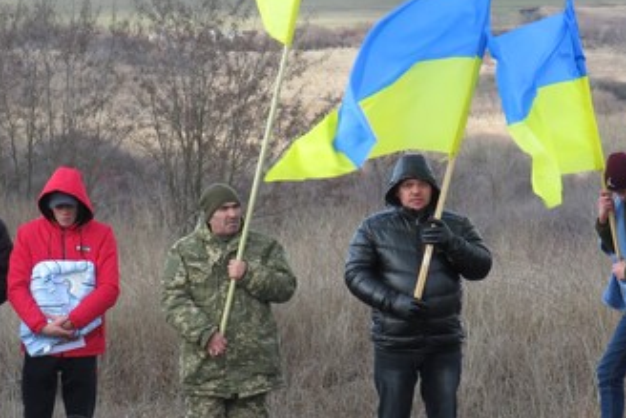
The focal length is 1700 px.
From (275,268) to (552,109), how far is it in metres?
1.64

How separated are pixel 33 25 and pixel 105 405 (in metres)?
9.34

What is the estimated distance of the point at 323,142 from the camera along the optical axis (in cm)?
829

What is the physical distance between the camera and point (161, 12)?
17434 mm

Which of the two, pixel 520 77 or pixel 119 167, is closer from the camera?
pixel 520 77

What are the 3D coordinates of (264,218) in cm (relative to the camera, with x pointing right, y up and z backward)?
(-48, -9, -1662)

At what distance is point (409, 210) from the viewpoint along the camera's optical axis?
8847 mm

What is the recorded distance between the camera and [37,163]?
19700mm

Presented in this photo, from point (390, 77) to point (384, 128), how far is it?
0.26 meters

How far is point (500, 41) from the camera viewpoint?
8.66 metres

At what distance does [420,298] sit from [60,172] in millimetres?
1989

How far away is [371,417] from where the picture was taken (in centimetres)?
1125

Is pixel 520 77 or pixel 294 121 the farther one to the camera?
pixel 294 121

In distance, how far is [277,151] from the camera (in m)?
18.1

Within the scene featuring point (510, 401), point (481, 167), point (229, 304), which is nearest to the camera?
point (229, 304)

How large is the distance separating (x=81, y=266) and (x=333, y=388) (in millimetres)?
3435

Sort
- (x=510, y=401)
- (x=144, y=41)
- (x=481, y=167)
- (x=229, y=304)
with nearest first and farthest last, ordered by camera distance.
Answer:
(x=229, y=304) → (x=510, y=401) → (x=144, y=41) → (x=481, y=167)

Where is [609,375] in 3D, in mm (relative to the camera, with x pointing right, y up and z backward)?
(1640, -918, -9334)

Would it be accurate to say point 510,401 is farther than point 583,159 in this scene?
Yes

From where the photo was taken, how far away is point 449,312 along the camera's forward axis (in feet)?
28.8

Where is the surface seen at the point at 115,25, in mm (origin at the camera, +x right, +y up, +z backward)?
(-2459, 2282, -21233)

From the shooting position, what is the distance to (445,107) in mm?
8660

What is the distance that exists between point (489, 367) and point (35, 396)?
153 inches
